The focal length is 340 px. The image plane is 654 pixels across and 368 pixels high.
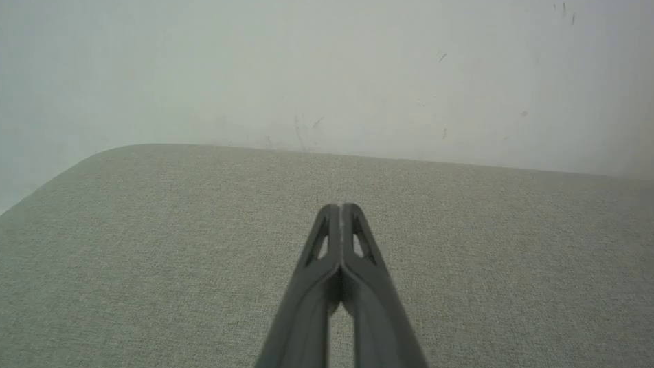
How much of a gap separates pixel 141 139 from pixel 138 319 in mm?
519

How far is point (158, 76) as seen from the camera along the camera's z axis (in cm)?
60.0

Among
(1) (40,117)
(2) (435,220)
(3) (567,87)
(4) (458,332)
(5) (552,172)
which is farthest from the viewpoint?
(1) (40,117)

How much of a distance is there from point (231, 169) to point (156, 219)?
0.389ft

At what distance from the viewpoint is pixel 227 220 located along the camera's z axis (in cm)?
34.5

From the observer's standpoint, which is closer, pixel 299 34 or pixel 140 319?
pixel 140 319

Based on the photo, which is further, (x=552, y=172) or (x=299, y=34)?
(x=299, y=34)

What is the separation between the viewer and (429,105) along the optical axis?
562 millimetres

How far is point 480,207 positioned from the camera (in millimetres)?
354

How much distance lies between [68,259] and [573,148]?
28.43 inches

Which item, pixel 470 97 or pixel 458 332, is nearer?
pixel 458 332

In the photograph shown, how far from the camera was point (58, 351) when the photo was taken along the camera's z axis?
0.24 metres

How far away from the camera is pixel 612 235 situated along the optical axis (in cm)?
31.4

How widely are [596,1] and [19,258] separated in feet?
2.46

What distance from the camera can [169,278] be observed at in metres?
0.28

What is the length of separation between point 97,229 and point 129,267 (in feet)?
0.27

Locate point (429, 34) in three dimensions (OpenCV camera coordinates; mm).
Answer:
(155, -228, 499)

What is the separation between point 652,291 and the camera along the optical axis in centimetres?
25.6

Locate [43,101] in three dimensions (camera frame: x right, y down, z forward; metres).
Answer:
(-0.541, -0.158, 0.661)

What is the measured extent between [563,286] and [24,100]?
35.63 inches

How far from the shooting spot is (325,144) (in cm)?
63.3

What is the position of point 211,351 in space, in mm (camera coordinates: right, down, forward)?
(-75, 109, 232)

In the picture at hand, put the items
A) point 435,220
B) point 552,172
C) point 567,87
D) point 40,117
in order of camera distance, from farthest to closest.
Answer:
point 40,117
point 567,87
point 552,172
point 435,220
